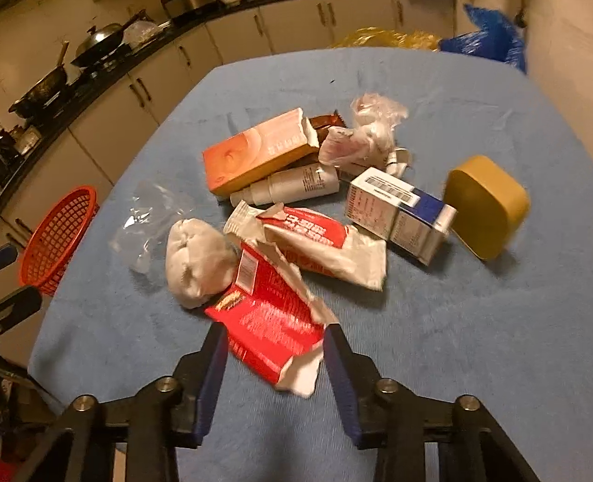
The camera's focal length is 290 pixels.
What's the camera-distance offset of the point at x=206, y=90 beyond the point at x=210, y=207 (cm)?
=> 20.7 cm.
